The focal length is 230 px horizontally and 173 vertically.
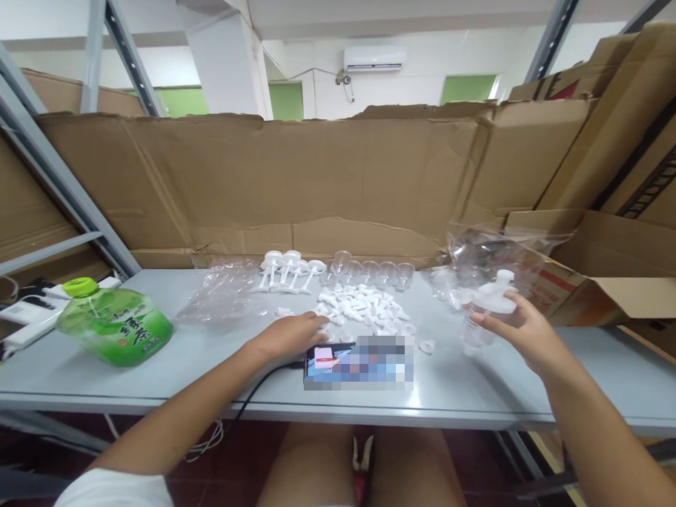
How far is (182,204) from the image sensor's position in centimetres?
55.3

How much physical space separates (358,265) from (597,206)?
52.1 centimetres

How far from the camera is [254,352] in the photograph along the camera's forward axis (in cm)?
30.4

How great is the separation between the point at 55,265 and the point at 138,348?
43.4 centimetres

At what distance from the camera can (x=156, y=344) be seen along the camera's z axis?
15.48 inches

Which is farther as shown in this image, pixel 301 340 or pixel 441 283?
pixel 441 283

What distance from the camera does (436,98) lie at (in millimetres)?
2819

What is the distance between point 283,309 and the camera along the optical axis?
0.483 m

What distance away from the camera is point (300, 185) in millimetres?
525

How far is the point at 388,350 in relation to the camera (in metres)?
0.348

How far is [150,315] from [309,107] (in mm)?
3656

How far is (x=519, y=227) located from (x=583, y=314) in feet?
0.791

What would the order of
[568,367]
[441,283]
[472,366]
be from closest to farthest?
[568,367] < [472,366] < [441,283]

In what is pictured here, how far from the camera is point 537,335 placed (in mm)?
280

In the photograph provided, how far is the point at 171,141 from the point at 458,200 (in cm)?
62.4

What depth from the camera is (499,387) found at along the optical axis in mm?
358

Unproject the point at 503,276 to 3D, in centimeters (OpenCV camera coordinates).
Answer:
(20.5, 3.8, 30.5)

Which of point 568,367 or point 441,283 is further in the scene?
point 441,283

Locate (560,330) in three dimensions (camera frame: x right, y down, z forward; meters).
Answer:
(0.410, 0.189, 0.461)

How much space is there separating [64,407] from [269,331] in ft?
1.264

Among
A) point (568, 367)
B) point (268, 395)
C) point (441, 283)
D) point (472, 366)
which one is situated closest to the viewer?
point (568, 367)

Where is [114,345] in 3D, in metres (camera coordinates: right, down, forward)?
(-0.332, 0.178, 0.333)

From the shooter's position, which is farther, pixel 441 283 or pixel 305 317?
pixel 441 283
